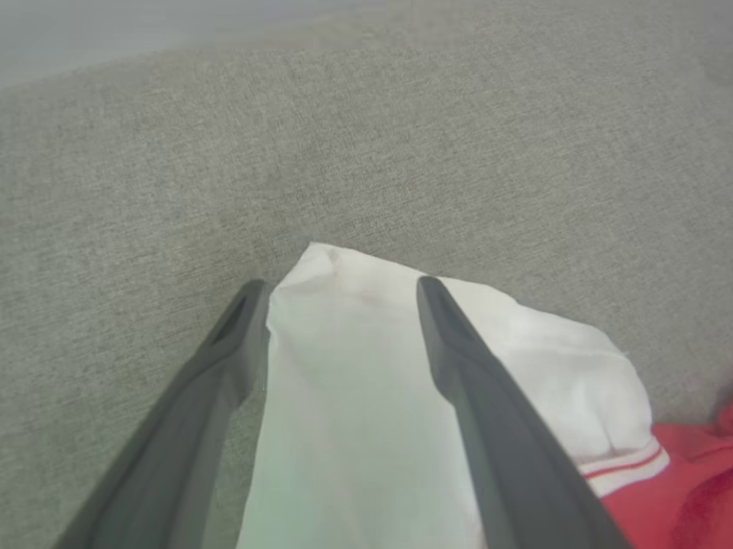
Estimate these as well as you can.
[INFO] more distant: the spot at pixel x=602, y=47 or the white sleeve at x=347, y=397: The spot at pixel x=602, y=47
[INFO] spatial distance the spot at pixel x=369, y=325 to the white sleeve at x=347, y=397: 0.03 meters
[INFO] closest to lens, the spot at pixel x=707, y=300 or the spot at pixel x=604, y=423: The spot at pixel x=604, y=423
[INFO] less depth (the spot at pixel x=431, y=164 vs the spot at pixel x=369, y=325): The spot at pixel x=369, y=325
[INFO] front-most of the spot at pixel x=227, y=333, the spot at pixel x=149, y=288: The spot at pixel x=227, y=333
